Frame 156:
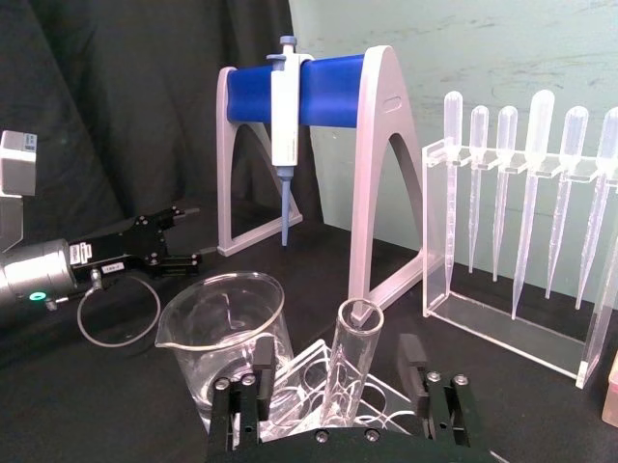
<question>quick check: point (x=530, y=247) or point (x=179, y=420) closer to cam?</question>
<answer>Point (x=179, y=420) is closest.</answer>
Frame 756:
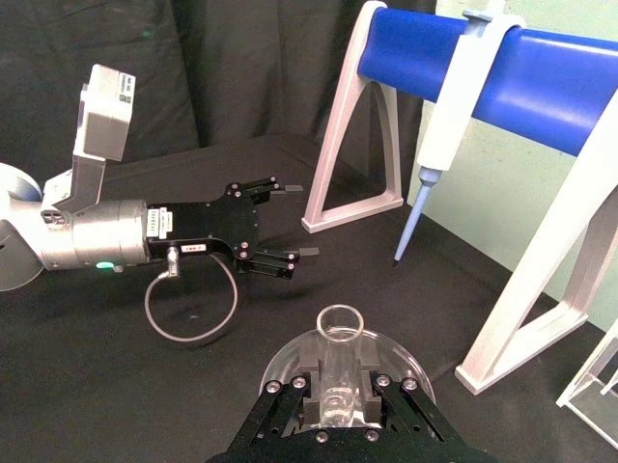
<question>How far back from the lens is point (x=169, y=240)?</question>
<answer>It's roughly 322mm from the lens.</answer>
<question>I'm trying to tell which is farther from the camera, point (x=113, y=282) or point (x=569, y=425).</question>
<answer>Point (x=113, y=282), by depth.</answer>
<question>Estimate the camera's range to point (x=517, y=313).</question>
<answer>291mm, roughly.</answer>
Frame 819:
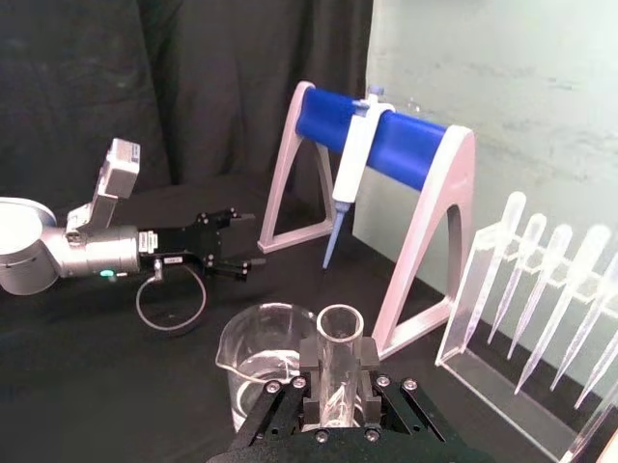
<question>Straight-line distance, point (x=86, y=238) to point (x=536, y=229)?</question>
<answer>Looks like 454mm.</answer>
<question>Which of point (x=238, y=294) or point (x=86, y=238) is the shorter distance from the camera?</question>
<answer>It looks like point (x=86, y=238) is nearer.</answer>
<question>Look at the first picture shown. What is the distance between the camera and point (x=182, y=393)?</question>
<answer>371mm.</answer>
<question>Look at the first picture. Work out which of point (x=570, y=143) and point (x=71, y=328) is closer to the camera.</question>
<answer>Point (x=570, y=143) is the nearer one.</answer>
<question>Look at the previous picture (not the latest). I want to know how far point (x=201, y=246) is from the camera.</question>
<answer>About 336mm from the camera.</answer>
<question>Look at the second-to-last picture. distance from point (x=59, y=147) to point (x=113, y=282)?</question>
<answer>I'd say 338mm.</answer>
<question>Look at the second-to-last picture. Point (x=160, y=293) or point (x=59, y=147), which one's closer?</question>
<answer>Looks like point (x=160, y=293).</answer>
